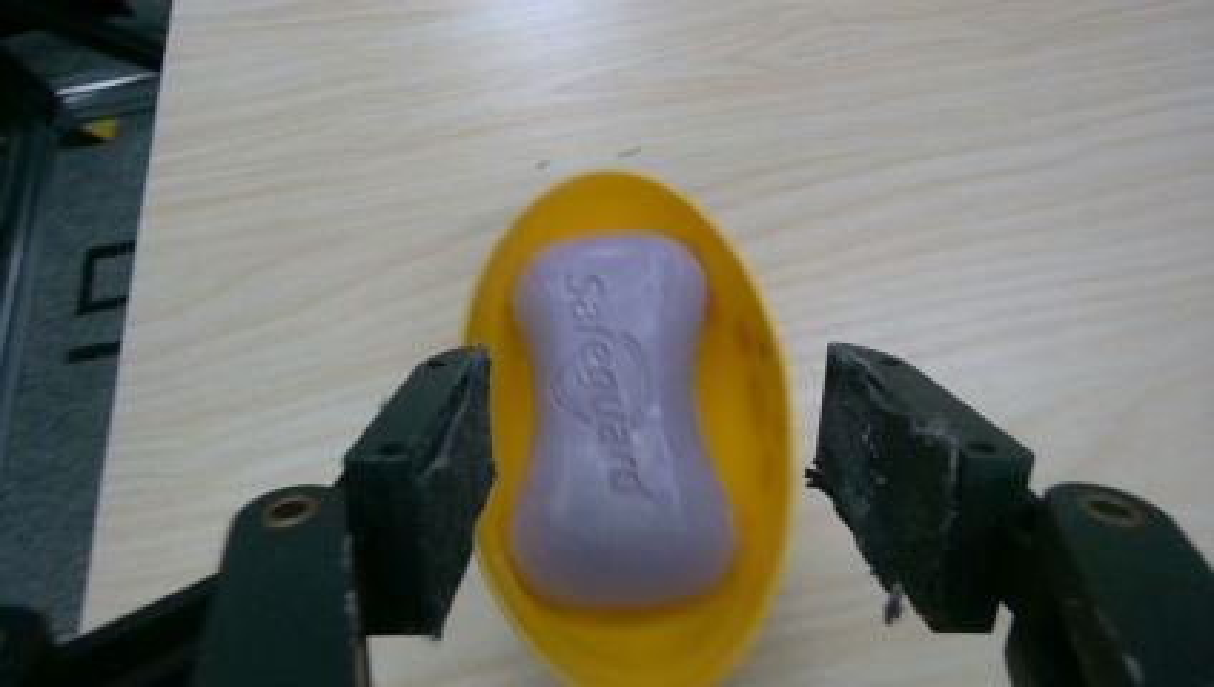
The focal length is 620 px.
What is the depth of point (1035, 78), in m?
0.255
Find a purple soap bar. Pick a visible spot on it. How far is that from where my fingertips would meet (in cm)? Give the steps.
Where the fingertips would meet: pixel (660, 385), depth ≈ 11.4 cm
Purple soap bar: pixel (622, 522), depth ≈ 13.1 cm
Ahead = object depth - fingertip depth = 13.1 - 11.4 = 1.7 cm
Right of the fingertips ≈ -0.6 cm
Down from the fingertips ≈ 3.0 cm
Distance = sqrt(ahead^2 + right^2 + down^2) = sqrt(1.7^2 + (-0.6)^2 + 3.0^2) = 3.5 cm
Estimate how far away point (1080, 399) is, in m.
0.200
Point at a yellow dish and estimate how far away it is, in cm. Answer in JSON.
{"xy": [662, 645], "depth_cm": 13.7}
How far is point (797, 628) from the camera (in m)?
0.175
